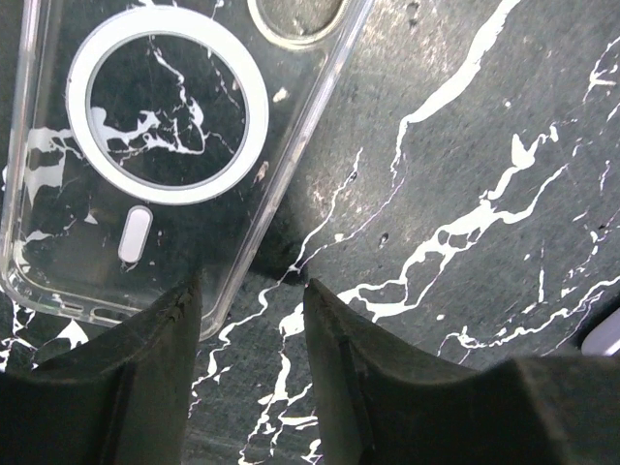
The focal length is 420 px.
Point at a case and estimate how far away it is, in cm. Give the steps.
Location: (166, 121)
Edge pixels: (11, 137), (294, 170)
Size in pixels = √((294 - 11)² + (170 - 137)²) = 285 px
Real size ≈ 8.3 cm
Depth = focal length × real size / size in pixels = 420 × 8.3 / 285 = 12.2 cm
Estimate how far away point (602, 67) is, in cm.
12.2
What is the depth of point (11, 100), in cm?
11.4
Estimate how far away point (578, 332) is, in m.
0.18
